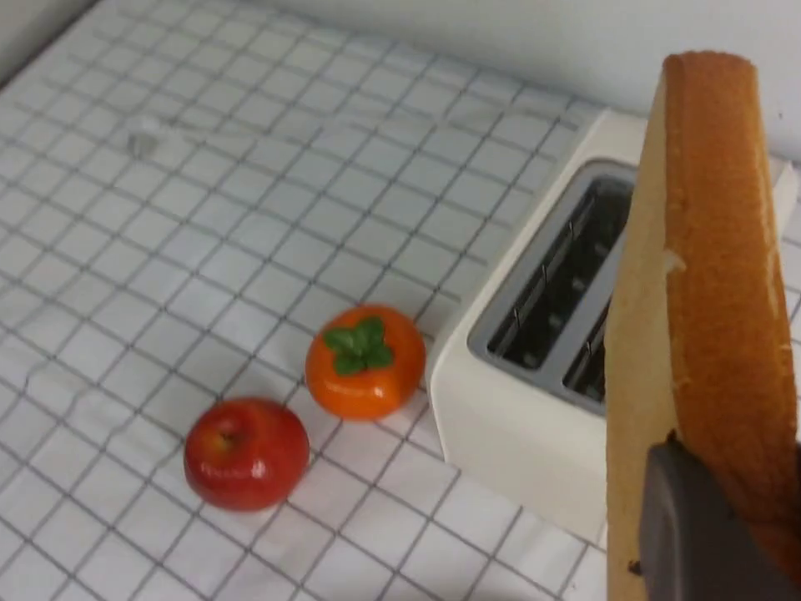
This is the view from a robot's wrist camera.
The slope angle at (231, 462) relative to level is 10 degrees.
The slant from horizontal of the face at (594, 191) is 13 degrees.
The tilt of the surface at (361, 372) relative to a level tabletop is 6 degrees.
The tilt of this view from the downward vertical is 34 degrees.
